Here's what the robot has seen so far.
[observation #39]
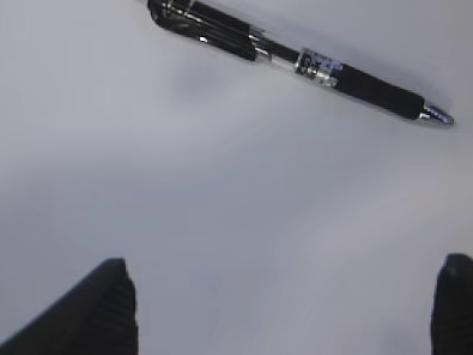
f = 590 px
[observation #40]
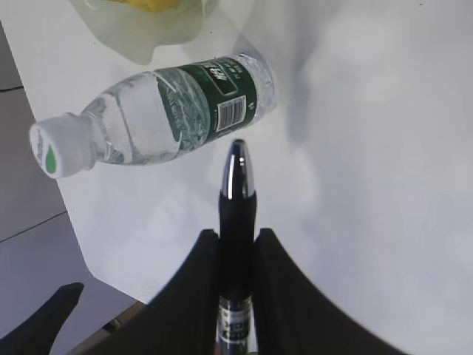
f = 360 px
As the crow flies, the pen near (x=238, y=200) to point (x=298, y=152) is 209mm.
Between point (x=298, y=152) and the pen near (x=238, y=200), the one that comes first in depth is the pen near (x=238, y=200).
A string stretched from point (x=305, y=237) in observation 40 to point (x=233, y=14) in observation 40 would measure 205mm.
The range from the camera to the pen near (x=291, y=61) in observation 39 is 243mm.
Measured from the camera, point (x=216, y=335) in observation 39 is 281mm away.
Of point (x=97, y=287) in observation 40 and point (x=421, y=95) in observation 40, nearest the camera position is point (x=421, y=95) in observation 40.
